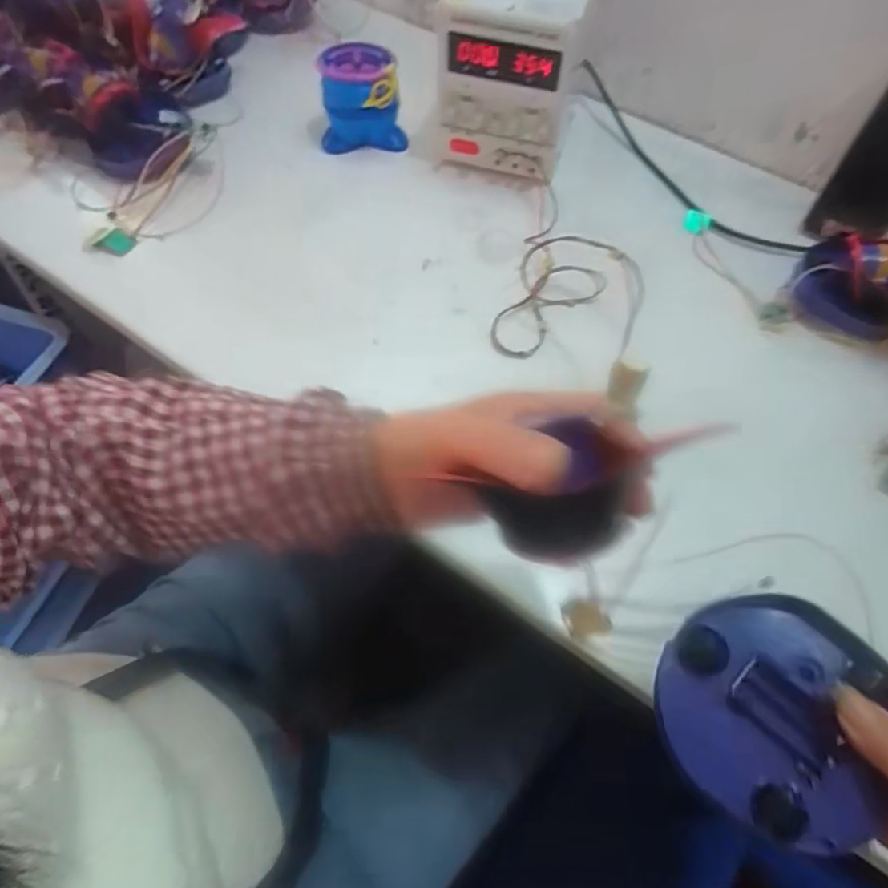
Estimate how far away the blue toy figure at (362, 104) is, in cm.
64.2
